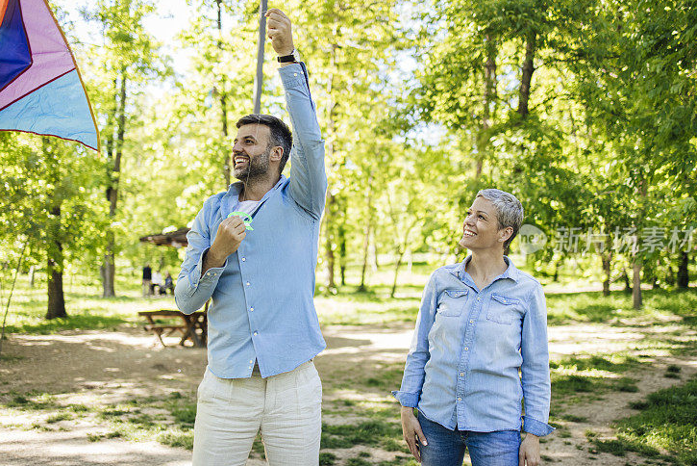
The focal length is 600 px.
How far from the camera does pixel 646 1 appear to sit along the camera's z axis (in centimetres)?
601

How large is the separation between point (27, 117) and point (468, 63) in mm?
6542

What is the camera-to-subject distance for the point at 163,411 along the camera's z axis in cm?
707

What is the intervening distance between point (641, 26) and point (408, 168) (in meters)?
20.4

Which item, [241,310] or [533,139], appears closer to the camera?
[241,310]

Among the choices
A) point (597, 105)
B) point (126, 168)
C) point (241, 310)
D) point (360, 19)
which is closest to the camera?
point (241, 310)

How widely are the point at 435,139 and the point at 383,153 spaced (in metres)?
10.6

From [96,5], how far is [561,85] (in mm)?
10054

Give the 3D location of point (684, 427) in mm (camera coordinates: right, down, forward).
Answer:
(3562, 2067, 6383)

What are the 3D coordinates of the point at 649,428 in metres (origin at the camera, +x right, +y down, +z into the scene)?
(3.26, 2.12, 6.51)

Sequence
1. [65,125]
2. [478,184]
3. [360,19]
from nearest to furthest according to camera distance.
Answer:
[65,125], [478,184], [360,19]

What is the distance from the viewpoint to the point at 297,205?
8.61 feet

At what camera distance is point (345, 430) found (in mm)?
6480

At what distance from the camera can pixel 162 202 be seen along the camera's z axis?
113 feet

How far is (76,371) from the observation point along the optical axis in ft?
31.0

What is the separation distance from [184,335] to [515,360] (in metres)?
10.8

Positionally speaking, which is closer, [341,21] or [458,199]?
[458,199]

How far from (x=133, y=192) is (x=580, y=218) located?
2494 centimetres

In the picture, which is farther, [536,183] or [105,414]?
[536,183]

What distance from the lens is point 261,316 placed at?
245 cm

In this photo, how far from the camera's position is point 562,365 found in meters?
10.2

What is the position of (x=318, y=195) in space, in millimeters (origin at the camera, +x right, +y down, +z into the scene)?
(-126, -157, 2558)

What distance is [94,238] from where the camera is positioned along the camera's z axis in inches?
544
